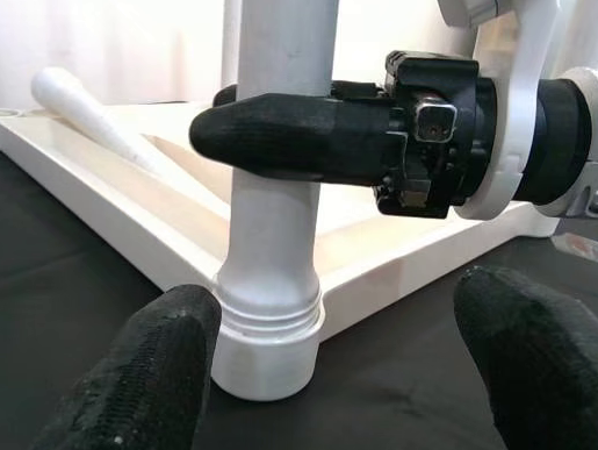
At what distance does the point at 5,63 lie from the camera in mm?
660

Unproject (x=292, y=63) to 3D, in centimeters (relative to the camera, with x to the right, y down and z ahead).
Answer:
(-0.3, -5.7, 17.2)

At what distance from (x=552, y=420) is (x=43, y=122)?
55.2 centimetres

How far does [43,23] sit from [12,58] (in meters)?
0.069

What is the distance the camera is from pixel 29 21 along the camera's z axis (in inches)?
26.49

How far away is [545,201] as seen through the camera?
0.188m

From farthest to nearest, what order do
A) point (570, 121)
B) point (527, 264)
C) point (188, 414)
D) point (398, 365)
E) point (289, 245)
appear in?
point (527, 264), point (398, 365), point (289, 245), point (570, 121), point (188, 414)

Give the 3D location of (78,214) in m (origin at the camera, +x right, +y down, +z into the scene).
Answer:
(-0.172, -0.008, 0.375)

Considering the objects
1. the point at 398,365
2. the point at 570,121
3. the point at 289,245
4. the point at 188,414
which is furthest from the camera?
the point at 398,365

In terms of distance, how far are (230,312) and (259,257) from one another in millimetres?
31

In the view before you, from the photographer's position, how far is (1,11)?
642 mm

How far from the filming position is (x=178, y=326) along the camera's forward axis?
8.1cm

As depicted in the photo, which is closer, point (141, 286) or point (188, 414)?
point (188, 414)

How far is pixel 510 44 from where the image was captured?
0.519 ft

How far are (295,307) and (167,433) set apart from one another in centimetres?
15.2

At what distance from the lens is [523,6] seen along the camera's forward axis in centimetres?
15.1

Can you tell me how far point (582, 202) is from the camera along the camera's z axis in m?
0.180

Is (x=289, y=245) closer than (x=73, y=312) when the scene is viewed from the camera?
Yes

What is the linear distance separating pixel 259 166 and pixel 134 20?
73.8 centimetres

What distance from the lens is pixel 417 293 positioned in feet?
1.106

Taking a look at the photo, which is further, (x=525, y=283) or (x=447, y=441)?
(x=447, y=441)

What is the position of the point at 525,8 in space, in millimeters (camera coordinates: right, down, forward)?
(71, -68, 151)

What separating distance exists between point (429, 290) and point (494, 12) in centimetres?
21.9
